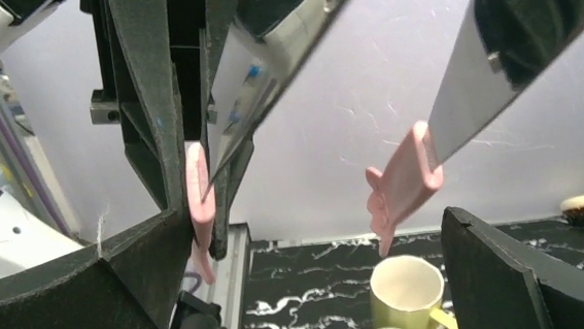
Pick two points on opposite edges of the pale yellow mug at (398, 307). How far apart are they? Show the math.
Real size: about 7.7 cm
Opposite edges: (371, 309), (441, 304)
Size in pixels = sqrt((441 - 371)^2 + (309 - 304)^2) = 70 px
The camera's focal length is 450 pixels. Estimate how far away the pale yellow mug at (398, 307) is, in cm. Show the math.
Depth = focal length * real size / size in pixels = 450 * 7.7 / 70 = 49.5 cm
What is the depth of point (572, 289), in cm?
7.7
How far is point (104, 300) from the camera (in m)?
0.093
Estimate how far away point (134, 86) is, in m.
0.159
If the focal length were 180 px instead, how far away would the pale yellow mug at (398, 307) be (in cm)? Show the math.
Depth = focal length * real size / size in pixels = 180 * 7.7 / 70 = 19.8 cm
